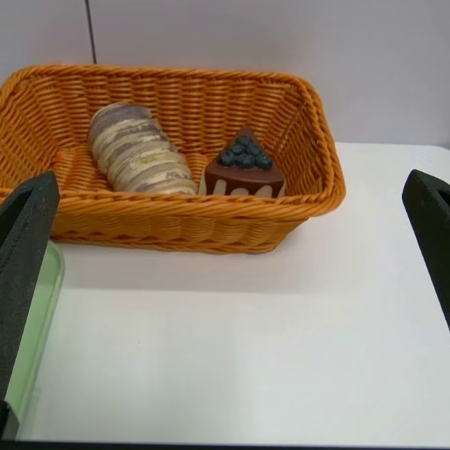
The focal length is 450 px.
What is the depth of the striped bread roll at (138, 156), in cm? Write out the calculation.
True size: about 6.9 cm
Edge pixels: (107, 180), (167, 136)
Size in the image = sqrt((167 - 107)^2 + (180 - 136)^2) = 74 px
Distance = focal length * true size / size in the image = 450 * 6.9 / 74 = 42.0 cm
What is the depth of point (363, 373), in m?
0.322
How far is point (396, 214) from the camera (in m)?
0.441
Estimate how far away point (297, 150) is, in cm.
41.5
